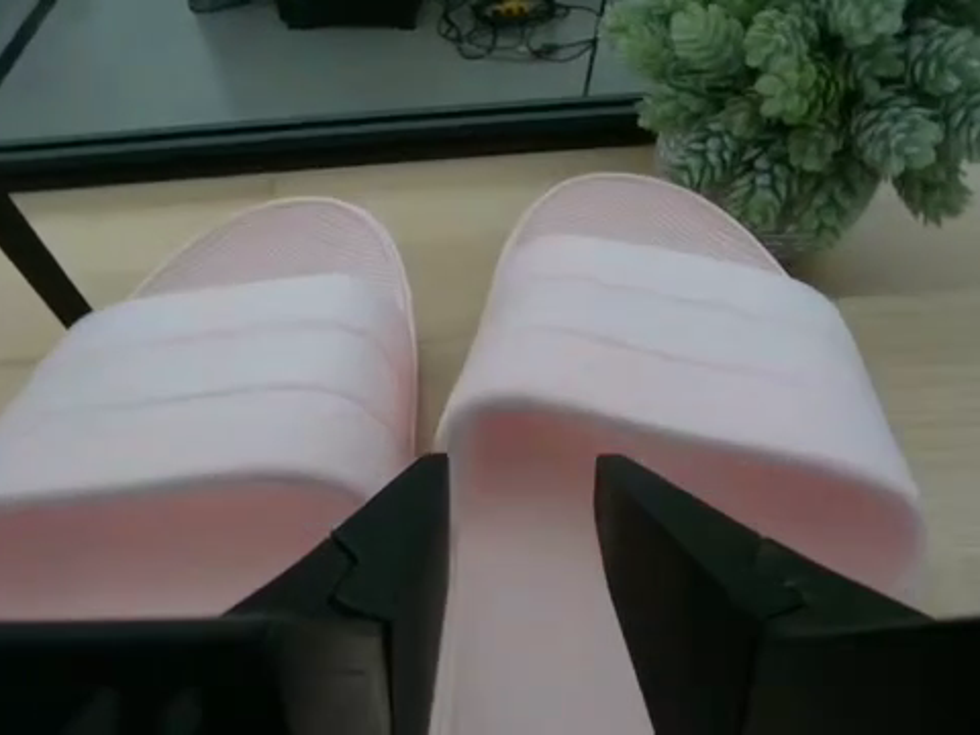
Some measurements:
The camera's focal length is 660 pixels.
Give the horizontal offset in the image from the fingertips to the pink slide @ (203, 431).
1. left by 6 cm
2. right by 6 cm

1.

